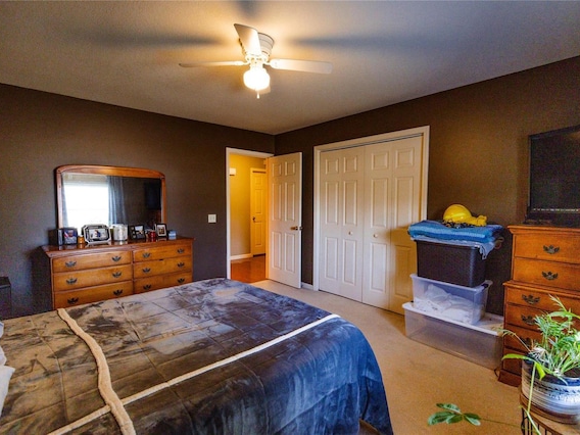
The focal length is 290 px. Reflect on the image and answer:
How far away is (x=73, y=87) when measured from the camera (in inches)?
115

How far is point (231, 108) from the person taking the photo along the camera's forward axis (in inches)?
140

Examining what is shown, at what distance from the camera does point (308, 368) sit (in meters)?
1.33

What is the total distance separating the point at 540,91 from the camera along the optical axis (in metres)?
2.39

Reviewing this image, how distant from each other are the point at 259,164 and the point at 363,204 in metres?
3.88

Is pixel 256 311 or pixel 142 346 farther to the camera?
pixel 256 311

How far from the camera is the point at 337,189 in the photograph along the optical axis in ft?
13.4

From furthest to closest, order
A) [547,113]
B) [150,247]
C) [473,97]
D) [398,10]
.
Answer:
[150,247]
[473,97]
[547,113]
[398,10]

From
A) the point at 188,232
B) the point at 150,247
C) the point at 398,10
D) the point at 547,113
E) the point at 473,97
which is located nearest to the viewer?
the point at 398,10

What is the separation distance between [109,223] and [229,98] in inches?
78.8

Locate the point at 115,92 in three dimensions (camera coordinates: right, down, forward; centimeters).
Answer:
(-180, -129, 304)

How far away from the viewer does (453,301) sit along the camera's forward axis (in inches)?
103

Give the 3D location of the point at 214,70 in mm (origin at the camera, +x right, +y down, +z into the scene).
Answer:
(-641, -1259, 2505)

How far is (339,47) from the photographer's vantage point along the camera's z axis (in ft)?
6.98

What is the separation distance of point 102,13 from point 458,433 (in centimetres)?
333

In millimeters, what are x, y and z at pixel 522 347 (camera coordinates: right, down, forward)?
(1686, 943, 2064)

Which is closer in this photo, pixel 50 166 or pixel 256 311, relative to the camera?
pixel 256 311

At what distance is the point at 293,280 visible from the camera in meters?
4.61

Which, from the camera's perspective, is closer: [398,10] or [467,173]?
[398,10]

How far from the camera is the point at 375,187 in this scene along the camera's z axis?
11.9ft

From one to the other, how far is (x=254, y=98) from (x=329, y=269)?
2512mm

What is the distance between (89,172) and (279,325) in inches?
116

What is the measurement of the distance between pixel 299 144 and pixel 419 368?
11.1ft
